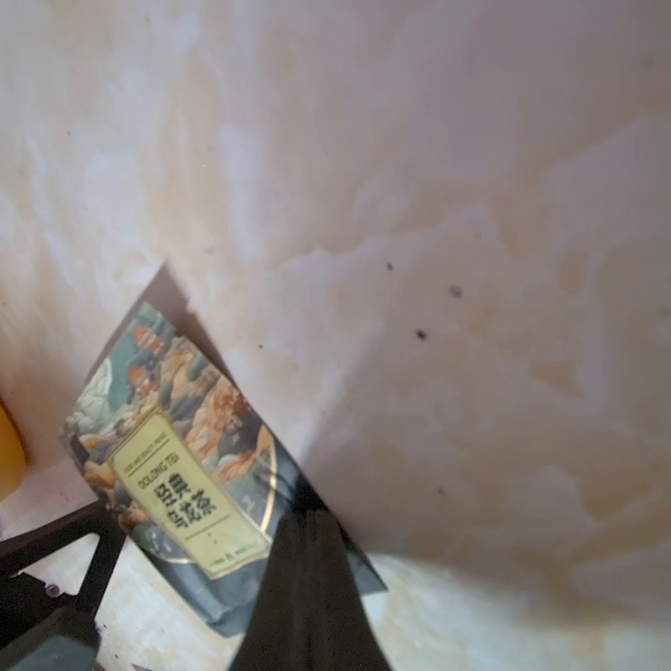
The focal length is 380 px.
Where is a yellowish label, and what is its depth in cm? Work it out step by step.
Location: (185, 501)
Edge pixels: (130, 434), (240, 566)
Size in the image = √((240 − 130)² + (566 − 434)²) = 172 px
Actual size ≈ 5.1 cm
Distance = focal length × actual size ÷ size in the image = 380 × 5.1 ÷ 172 = 11.3 cm
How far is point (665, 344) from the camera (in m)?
0.047
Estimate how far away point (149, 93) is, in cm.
7.8
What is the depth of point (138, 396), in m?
0.112
